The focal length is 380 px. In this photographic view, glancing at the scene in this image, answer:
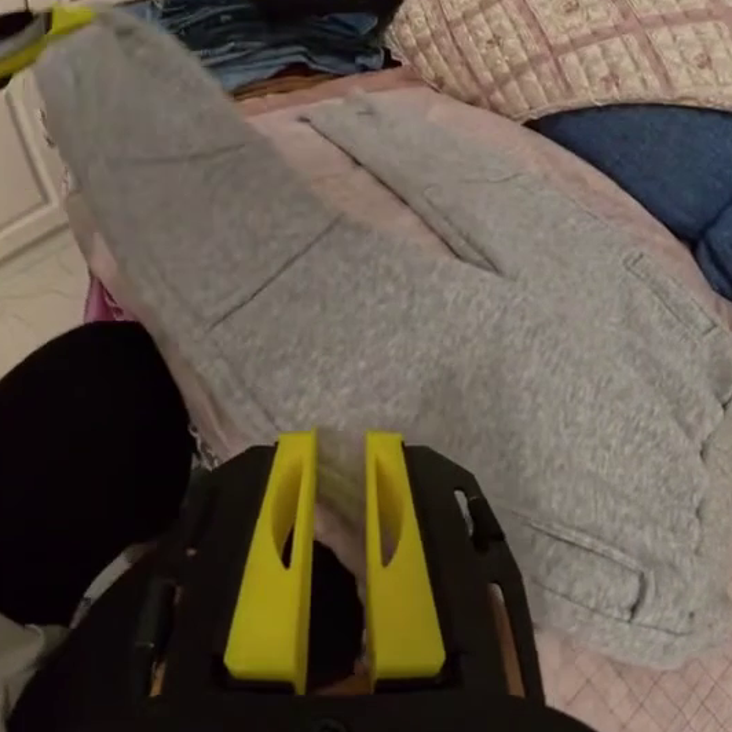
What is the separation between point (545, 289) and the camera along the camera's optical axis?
483mm

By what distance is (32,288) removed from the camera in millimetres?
1514

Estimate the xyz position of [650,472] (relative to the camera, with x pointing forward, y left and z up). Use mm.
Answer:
(323, -294, -95)

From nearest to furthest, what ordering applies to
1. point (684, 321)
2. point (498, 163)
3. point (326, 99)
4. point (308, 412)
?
point (308, 412)
point (684, 321)
point (498, 163)
point (326, 99)

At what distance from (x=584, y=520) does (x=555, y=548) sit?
1.65 inches

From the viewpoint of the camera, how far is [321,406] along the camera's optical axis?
341 millimetres

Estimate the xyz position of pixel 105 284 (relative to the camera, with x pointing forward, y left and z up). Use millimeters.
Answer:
(473, 363, 131)

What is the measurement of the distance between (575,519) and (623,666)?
0.513 feet

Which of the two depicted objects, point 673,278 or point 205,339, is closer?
point 205,339

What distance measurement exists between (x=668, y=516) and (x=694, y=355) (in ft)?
0.845

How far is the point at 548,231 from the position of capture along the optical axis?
22.18 inches

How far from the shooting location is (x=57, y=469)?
29.8cm

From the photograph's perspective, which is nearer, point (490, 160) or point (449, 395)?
point (449, 395)

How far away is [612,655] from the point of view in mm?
239

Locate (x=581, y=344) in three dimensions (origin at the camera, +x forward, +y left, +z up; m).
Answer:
(0.386, -0.233, 0.031)

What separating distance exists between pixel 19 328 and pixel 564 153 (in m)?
2.146

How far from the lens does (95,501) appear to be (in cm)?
31.4

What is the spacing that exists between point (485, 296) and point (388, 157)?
0.380 m

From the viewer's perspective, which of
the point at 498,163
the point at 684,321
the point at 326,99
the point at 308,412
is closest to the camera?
the point at 308,412

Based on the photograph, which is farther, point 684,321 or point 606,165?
point 606,165

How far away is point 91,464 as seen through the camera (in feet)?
1.050

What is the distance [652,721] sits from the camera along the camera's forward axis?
200 millimetres

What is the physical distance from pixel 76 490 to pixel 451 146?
2.680 ft
